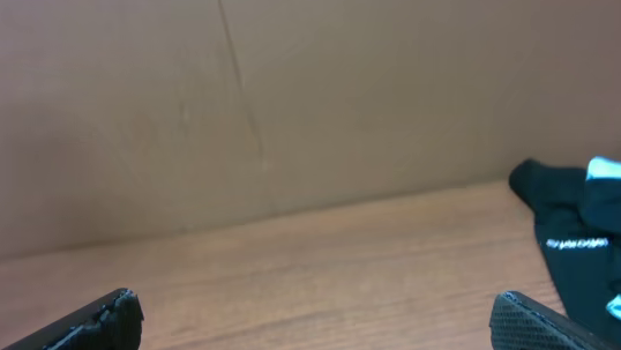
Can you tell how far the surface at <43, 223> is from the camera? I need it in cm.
Around 70.5 cm
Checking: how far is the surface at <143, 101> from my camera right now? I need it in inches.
Around 23.2 in
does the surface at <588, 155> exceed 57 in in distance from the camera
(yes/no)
No
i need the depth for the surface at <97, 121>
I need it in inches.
Around 23.9 in
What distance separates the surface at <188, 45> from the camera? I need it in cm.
Around 55.0 cm
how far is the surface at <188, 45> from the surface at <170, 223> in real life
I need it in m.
Around 0.326 m
